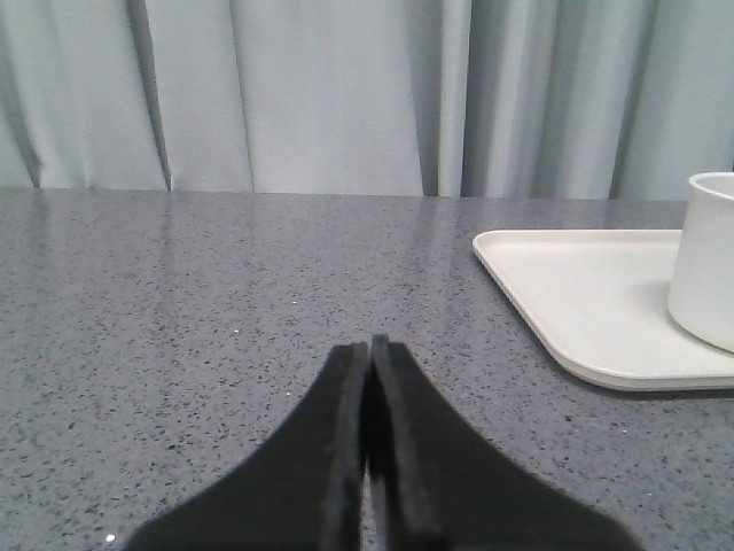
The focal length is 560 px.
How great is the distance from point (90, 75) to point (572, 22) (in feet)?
1.609

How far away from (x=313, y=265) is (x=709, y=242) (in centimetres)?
25.4

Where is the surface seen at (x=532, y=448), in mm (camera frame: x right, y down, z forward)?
(70, 84, 239)

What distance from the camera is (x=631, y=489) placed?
22.0 centimetres

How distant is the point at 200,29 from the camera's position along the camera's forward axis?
1.804ft

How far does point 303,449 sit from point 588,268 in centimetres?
39.9

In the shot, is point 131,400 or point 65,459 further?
point 131,400

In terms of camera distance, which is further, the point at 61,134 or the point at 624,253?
the point at 61,134

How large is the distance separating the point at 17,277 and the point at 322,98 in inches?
12.78

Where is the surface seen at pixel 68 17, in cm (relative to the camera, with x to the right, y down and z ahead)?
(-28.5, -22.0, 53.8)

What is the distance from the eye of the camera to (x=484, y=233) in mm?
463

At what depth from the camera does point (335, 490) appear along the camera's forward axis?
0.066 m

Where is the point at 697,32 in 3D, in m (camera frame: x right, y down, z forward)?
(0.338, -0.223, 0.581)

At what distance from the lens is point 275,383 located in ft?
0.910

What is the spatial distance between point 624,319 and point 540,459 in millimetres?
154

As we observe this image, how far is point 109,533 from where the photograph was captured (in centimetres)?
19.3

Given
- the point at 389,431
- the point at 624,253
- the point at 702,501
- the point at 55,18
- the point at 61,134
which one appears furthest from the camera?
the point at 61,134

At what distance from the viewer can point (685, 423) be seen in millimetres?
260

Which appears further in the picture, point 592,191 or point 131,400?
point 592,191

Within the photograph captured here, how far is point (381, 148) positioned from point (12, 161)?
0.386 m

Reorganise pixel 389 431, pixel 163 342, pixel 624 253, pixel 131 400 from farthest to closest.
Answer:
pixel 624 253, pixel 163 342, pixel 131 400, pixel 389 431

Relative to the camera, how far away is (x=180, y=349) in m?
0.305

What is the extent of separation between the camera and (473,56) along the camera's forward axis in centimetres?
59.1
